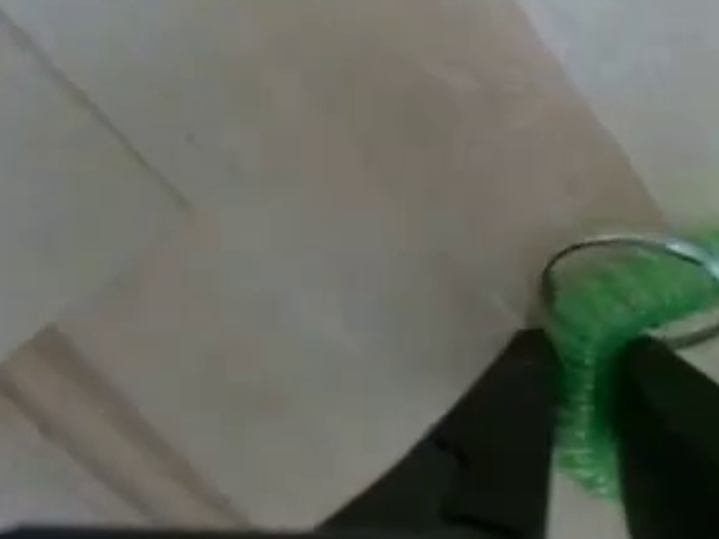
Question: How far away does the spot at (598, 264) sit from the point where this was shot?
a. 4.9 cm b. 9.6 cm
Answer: b. 9.6 cm

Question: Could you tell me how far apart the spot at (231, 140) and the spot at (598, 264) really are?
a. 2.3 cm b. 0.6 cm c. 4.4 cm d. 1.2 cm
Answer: c. 4.4 cm

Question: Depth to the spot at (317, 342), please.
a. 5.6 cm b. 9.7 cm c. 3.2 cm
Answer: b. 9.7 cm

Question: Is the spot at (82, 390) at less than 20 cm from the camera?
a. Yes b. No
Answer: a. Yes

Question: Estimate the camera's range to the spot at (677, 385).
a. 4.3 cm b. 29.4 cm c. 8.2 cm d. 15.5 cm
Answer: c. 8.2 cm

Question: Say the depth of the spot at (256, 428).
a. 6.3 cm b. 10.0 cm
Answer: b. 10.0 cm

